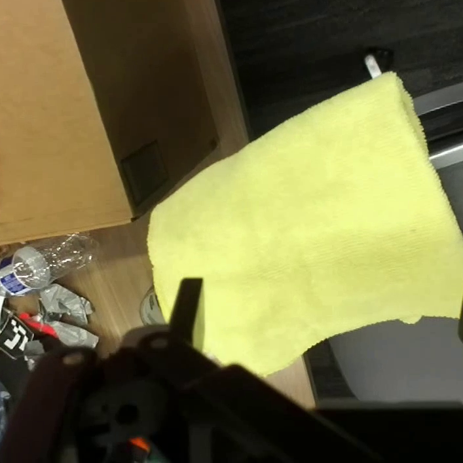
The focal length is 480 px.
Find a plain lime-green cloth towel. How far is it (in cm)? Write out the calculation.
Position in the image: (310, 226)
Endpoints: (157, 296), (441, 188)
Apparent size = sqrt((441 - 157)^2 + (296 - 188)^2) = 304 px
True size ≈ 16.4 cm
Depth = focal length * true size / apparent size = 480 * 16.4 / 304 = 25.9 cm
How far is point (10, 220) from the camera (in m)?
0.393
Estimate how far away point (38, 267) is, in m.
0.710
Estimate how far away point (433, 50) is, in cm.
117.1
